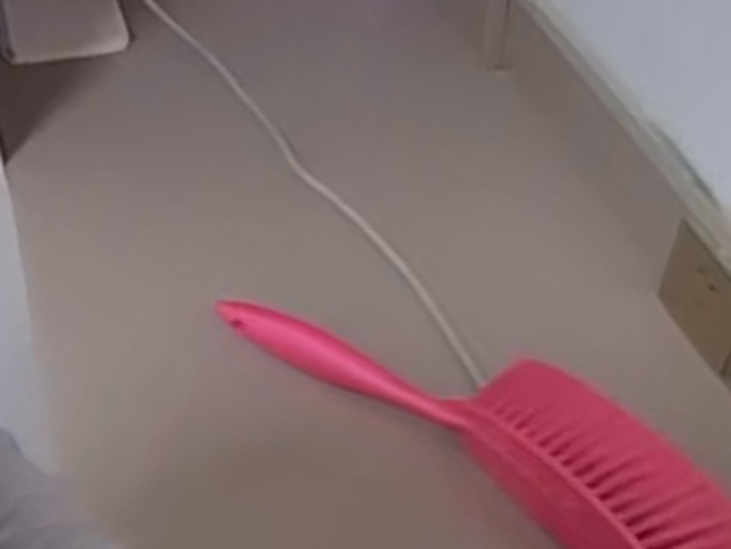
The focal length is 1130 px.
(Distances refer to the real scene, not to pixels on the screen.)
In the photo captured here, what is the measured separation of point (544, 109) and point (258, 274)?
0.326 meters

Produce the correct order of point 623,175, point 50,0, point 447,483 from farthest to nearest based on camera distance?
point 50,0
point 623,175
point 447,483

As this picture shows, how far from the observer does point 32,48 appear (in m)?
1.074

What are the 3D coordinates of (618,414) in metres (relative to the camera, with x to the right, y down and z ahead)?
(0.154, 0.085, 0.681)

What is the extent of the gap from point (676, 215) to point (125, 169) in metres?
0.457

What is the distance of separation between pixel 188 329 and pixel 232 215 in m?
0.115

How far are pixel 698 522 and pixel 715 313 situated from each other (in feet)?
0.632

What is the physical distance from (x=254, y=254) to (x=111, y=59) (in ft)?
1.008

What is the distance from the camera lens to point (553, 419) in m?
0.689

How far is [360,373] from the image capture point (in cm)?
74.5

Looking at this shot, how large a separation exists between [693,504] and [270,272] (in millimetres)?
355

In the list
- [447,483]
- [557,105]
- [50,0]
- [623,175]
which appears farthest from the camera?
[50,0]

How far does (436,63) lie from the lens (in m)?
1.123

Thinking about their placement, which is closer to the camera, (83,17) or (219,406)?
(219,406)

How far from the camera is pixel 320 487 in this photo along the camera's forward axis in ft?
2.619

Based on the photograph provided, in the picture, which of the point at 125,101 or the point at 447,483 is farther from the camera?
the point at 125,101

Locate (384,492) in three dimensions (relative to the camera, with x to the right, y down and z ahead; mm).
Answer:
(13, 152, 784)

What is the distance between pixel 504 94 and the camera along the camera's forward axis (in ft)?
3.471

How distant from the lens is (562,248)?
3.273 feet

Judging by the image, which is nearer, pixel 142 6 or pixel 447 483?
pixel 447 483

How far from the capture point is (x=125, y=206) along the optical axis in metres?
0.931

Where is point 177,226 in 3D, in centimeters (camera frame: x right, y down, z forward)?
(-15.0, -3.8, 90.8)

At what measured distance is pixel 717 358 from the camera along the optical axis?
0.774 meters
